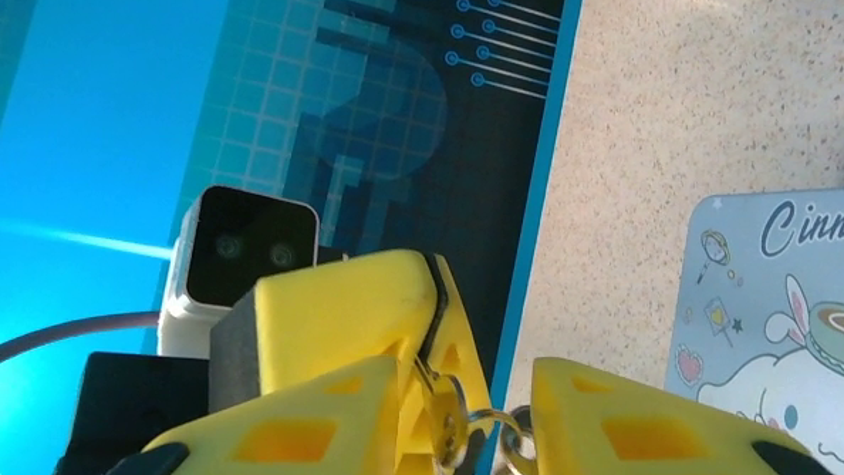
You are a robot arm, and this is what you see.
### Does the tin at pixel (x=796, y=315) lie closer than 40cm to the tips of the claw?
Yes

### Does the key at pixel (x=445, y=411) lie closer than 1cm to the tips of the claw?
No

